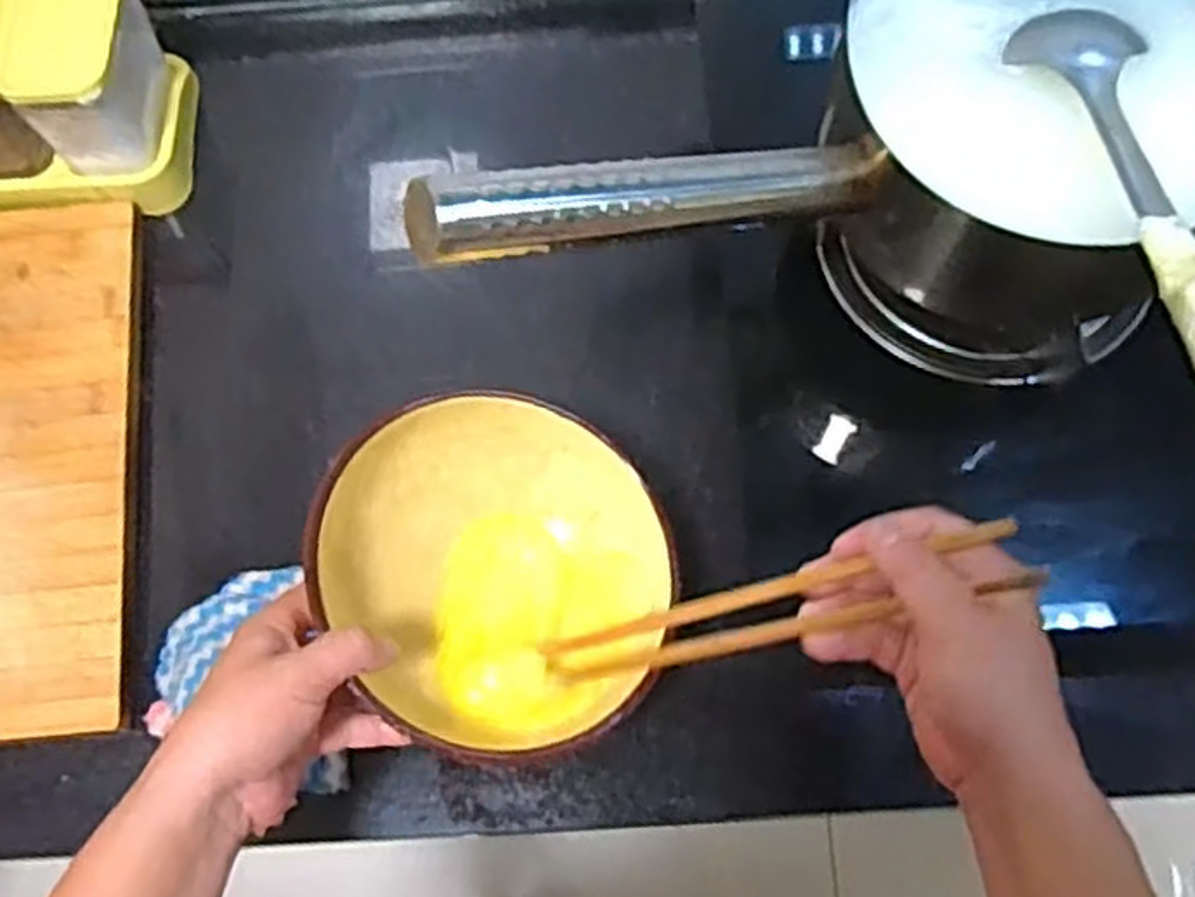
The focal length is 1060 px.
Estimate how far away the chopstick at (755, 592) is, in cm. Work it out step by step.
Edge pixels: (550, 658), (1014, 523)
Physical size ≈ 21.5 cm
Apparent size = √((1014 − 550)² + (658 − 523)²) = 483 px
Distance = focal length × physical size ÷ apparent size = 1060 × 21.5 ÷ 483 = 47.2 cm
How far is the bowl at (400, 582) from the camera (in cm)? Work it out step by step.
Edge pixels: (303, 577), (678, 577)
Physical size ≈ 18.1 cm
Apparent size = 678 − 303 = 375 px
Distance = focal length × physical size ÷ apparent size = 1060 × 18.1 ÷ 375 = 51.2 cm
